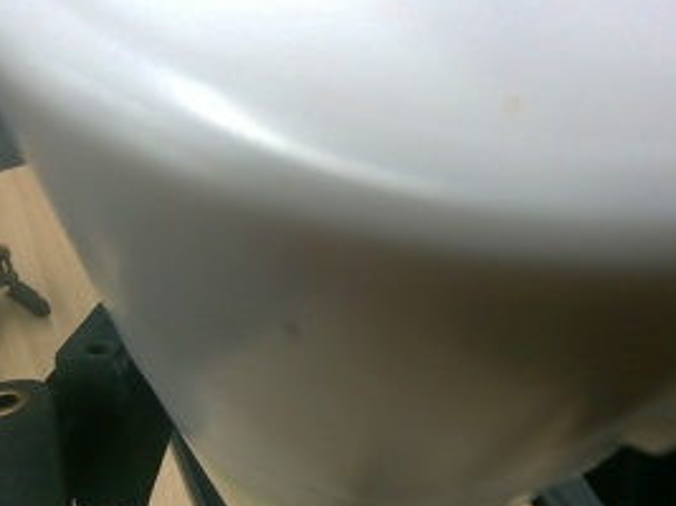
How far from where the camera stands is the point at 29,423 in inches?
2.43

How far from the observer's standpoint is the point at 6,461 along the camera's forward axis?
0.057m

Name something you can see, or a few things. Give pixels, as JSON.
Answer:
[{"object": "pale cap", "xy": [429, 203]}]

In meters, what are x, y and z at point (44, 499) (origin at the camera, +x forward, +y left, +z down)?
(0.054, 0.030, 0.025)

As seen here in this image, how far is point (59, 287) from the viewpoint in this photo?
1.684ft

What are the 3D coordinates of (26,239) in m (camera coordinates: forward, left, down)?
(0.545, 0.320, -0.014)

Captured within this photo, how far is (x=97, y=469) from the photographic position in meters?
0.074

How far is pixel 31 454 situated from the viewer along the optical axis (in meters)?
0.058

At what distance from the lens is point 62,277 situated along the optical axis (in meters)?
0.522

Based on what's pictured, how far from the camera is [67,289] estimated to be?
1.682 feet

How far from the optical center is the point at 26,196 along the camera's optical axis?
0.583 m
